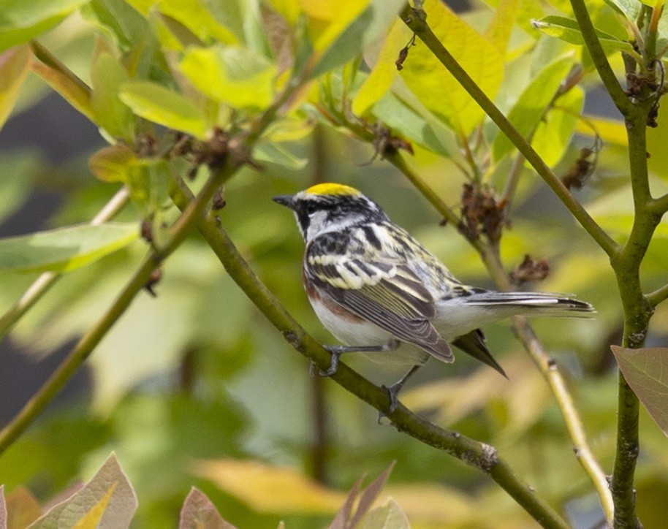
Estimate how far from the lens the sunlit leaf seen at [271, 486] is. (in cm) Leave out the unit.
54.5
